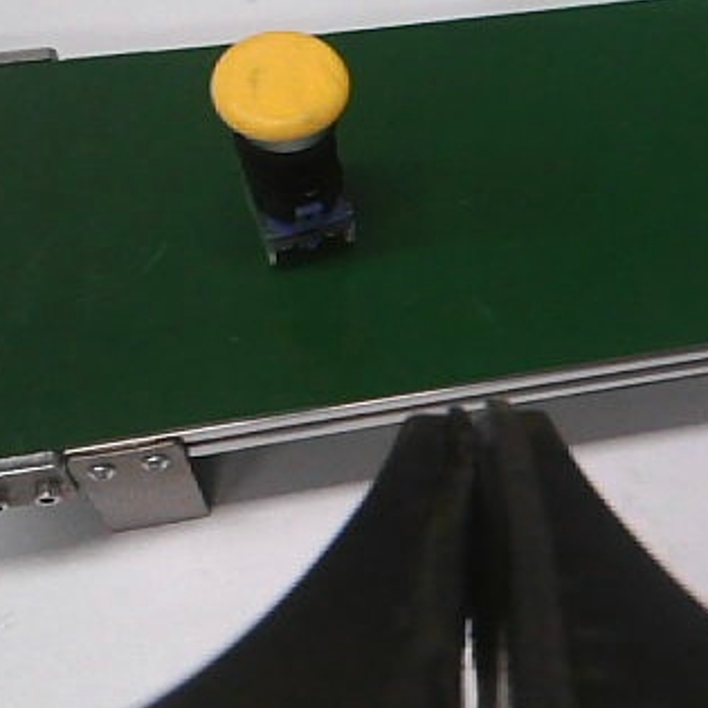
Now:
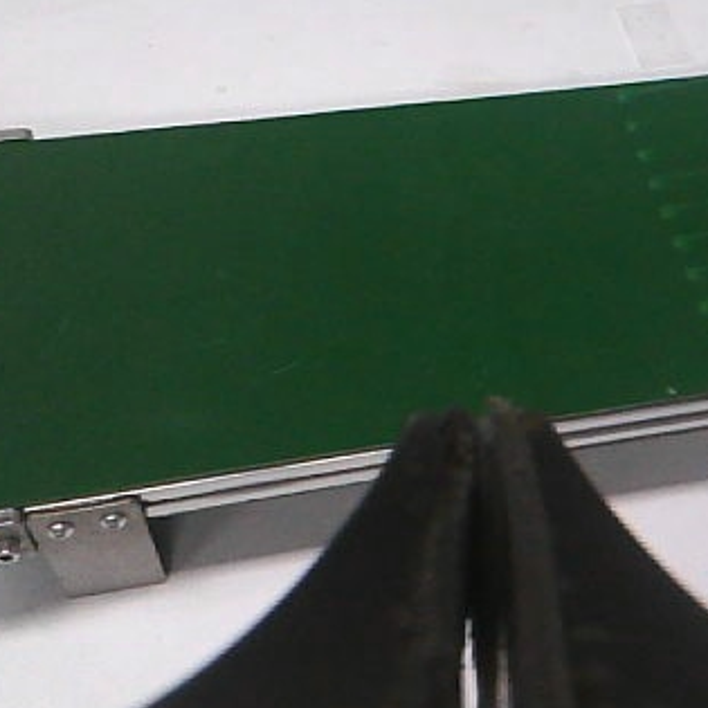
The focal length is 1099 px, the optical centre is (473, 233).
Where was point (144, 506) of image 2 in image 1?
[187, 447]
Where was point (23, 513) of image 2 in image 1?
[64, 456]
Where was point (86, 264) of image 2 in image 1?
[118, 193]
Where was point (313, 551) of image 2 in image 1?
[357, 485]
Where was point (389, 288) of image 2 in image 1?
[434, 220]
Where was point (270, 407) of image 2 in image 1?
[313, 347]
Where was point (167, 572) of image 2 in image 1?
[211, 506]
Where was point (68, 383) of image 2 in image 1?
[104, 320]
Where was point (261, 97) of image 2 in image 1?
[293, 7]
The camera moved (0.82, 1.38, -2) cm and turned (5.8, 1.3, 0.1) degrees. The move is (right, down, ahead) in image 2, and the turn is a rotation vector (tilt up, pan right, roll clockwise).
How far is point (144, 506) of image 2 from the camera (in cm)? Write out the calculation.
Match in image 1: (187, 447)
Lens distortion: small
Corrected for the turn = (187, 447) rotated by (-5.8, -1.3, -0.1) degrees = (153, 568)
Parallax in y = 568 − 506 = 62 px
Pixels from centre = 568 − 233 = 335 px
Depth = (focal length × move down − pixels from centre × move ahead) ÷ parallax = (1099 × 1.38 − 335 × (-2)) ÷ 62 = (1516.62 − (-670)) ÷ 62 = 2186.62 ÷ 62 = 35.3 cm
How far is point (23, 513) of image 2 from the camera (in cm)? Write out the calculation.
Match in image 1: (64, 456)
Lens distortion: small
Corrected for the turn = (64, 456) rotated by (-5.8, -1.3, -0.1) degrees = (25, 578)
Parallax in y = 578 − 513 = 65 px
Pixels from centre = 578 − 233 = 345 px
Depth = (focal length × move down − pixels from centre × move ahead) ÷ parallax = (1099 × 1.38 − 345 × (-2)) ÷ 65 = (1516.62 − (-690)) ÷ 65 = 2206.62 ÷ 65 = 33.9 cm
